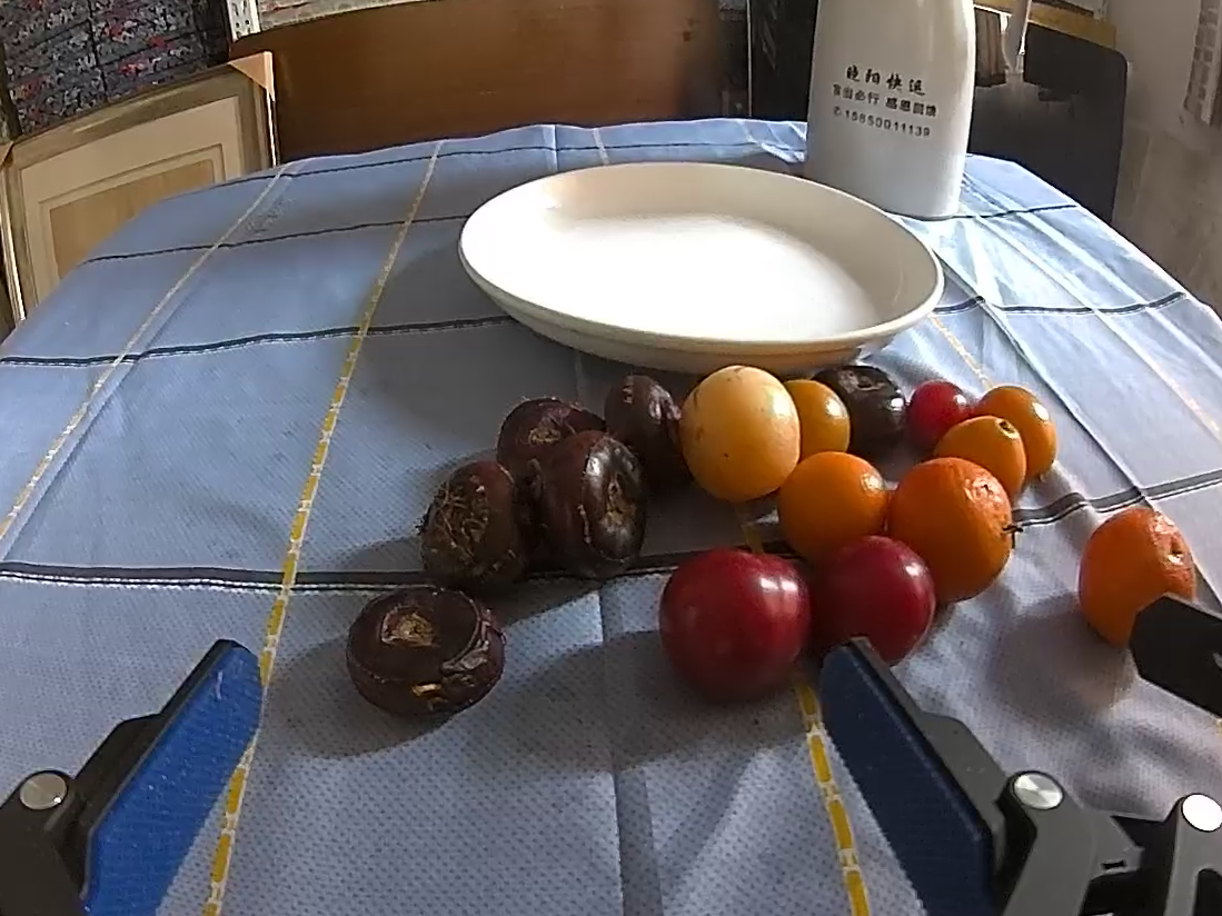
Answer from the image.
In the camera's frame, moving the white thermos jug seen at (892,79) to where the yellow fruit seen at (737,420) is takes 19.8 centimetres left, 26.6 centimetres down and 19.3 centimetres back.
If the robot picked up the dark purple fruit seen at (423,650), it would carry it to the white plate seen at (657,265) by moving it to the right in the frame.
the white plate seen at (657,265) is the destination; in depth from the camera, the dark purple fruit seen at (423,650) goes farther
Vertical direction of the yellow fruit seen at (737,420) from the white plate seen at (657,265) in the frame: down
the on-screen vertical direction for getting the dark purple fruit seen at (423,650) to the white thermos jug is up
